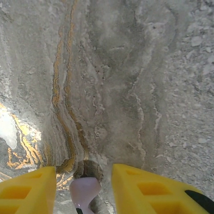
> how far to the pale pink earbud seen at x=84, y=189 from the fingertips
Roughly 0.8 cm.
